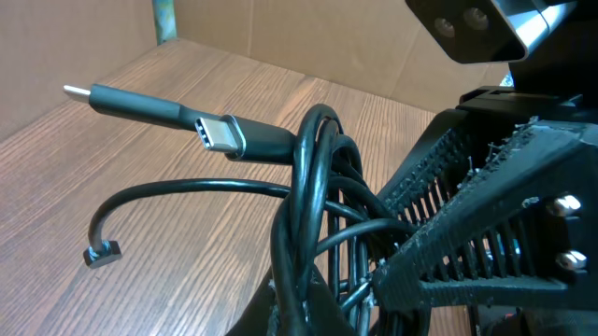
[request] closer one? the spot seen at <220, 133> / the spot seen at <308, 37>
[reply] The spot seen at <220, 133> sits closer.
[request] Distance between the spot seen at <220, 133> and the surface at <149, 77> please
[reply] ~0.680 m
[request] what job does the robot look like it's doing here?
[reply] handling a bundled cable
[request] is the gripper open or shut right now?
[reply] closed on the cable
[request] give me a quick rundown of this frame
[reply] A black ribbed gripper holds a looped dark cable with a USB-C style plug above a brown, wood-look surface.
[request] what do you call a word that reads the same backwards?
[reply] a palindrome
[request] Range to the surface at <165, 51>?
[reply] Somewhere near 0.757 m.
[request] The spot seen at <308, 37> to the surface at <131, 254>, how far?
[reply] About 0.592 m, straight-line.
